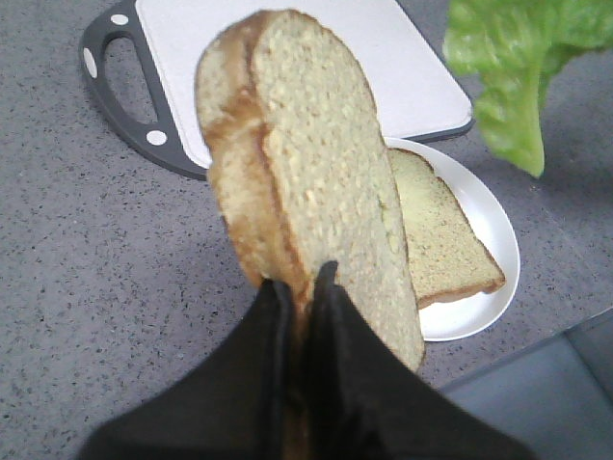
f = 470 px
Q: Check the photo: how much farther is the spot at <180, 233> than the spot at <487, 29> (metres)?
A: 0.090 metres
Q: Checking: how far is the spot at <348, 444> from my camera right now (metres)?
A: 0.070 metres
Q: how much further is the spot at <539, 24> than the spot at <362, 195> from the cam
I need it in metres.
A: 0.089 metres
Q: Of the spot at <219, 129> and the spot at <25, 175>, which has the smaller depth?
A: the spot at <219, 129>
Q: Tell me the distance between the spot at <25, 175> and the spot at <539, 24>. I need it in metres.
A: 0.350 metres
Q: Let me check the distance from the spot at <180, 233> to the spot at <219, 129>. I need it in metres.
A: 0.247 metres
